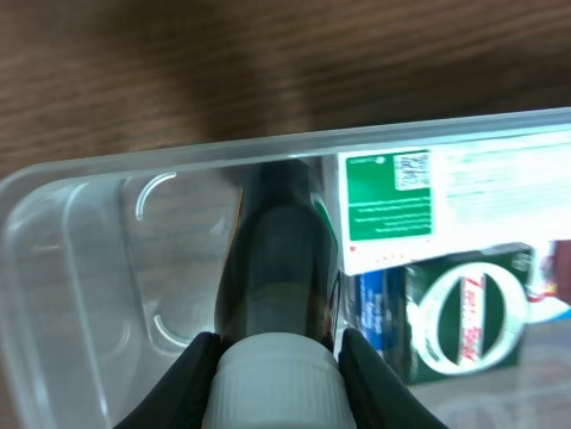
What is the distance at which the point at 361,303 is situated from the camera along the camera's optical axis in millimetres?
190

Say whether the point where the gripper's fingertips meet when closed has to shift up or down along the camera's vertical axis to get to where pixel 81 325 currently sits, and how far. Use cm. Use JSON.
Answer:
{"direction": "down", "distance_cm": 2.7}

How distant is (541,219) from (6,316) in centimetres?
26.4

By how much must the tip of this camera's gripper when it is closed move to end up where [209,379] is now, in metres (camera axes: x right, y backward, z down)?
(-0.010, 0.018, -0.001)

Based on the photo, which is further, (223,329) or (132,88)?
(132,88)

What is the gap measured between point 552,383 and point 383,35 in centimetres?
25.9

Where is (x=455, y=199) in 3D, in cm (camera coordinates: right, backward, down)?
(6.8, -15.9, -0.6)

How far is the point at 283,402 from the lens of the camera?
2.52 inches

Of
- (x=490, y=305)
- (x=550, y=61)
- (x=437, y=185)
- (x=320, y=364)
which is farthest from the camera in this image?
(x=550, y=61)

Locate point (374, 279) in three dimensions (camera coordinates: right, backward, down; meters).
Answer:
(0.040, -0.179, 0.030)

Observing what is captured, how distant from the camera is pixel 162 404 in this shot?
0.060 metres

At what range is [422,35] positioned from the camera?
7.99 inches

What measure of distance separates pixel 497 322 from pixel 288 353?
0.148 metres

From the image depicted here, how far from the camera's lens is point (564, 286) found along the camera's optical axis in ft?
0.665

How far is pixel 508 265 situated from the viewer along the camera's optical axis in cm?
17.5

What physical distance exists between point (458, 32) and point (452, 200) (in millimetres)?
104

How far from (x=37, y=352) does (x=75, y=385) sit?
0.029 meters

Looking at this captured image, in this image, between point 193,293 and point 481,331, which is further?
point 193,293

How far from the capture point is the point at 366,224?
0.511ft

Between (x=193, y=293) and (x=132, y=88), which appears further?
(x=193, y=293)

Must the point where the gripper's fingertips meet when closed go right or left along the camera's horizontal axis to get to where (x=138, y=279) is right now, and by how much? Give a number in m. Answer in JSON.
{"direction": "left", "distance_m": 0.074}

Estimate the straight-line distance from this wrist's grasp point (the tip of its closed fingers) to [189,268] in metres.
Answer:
0.123

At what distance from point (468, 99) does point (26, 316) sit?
26.6 centimetres

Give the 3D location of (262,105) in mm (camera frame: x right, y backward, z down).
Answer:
(-12, -196, -55)

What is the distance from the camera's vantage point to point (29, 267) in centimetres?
19.3

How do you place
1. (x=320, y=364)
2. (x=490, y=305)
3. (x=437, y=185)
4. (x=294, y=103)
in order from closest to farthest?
(x=320, y=364), (x=437, y=185), (x=490, y=305), (x=294, y=103)

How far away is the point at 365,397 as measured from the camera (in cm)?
6.4
